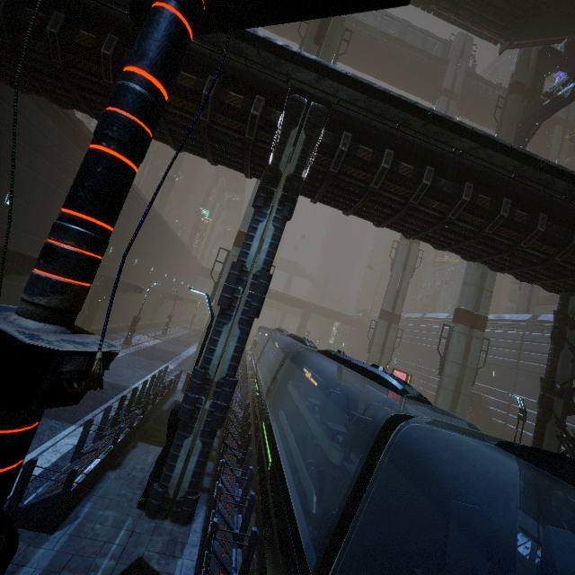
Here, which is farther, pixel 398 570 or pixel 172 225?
pixel 172 225

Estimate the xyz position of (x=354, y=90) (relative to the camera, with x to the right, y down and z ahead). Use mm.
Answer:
(1824, -5375, 7836)

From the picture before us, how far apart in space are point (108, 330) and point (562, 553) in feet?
103

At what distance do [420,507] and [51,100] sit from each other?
14.2 m

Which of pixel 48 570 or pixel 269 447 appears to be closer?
pixel 48 570

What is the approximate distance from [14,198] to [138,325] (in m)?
23.4

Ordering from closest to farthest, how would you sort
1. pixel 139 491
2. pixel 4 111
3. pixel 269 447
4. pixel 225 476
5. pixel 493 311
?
1. pixel 139 491
2. pixel 225 476
3. pixel 269 447
4. pixel 4 111
5. pixel 493 311

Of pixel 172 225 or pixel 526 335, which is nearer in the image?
pixel 526 335

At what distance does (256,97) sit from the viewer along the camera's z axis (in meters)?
7.88

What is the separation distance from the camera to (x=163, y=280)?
4369 centimetres

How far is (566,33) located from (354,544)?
34241 mm

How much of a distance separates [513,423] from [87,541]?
32777 millimetres

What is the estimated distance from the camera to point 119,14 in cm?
738

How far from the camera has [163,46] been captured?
67.6 inches

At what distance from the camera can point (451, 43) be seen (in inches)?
1414

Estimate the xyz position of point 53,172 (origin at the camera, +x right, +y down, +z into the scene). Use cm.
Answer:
(-1342, -662, 1648)

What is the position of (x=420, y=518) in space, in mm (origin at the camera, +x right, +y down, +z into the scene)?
(1829, 3172, 3941)

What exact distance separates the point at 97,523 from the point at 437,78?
1964 inches

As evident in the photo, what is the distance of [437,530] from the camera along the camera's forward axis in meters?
3.96

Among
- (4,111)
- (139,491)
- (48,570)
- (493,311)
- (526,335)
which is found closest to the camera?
(48,570)

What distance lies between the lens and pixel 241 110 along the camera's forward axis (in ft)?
26.2

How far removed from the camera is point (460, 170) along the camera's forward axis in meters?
8.62

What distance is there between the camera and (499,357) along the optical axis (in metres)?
30.0
